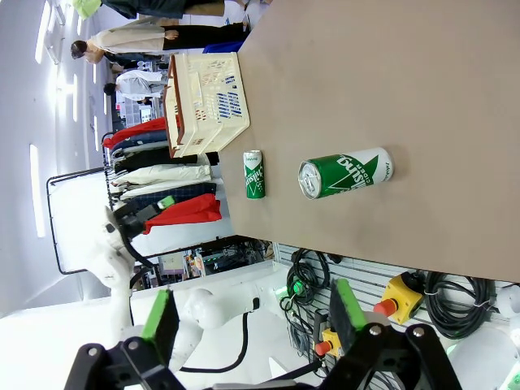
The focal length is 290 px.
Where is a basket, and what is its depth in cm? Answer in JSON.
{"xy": [205, 99], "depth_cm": 79.9}
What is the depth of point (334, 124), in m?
0.500
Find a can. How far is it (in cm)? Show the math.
Position in the image: (336, 174)
Edge pixels: (342, 154), (349, 190)
Apparent size = √((349 - 342)² + (190 - 154)²) = 37 px
Actual size ≈ 4.7 cm
Depth = focal length × actual size / apparent size = 290 × 4.7 / 37 = 36.8 cm
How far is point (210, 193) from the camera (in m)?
2.340
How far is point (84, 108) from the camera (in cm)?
523.0
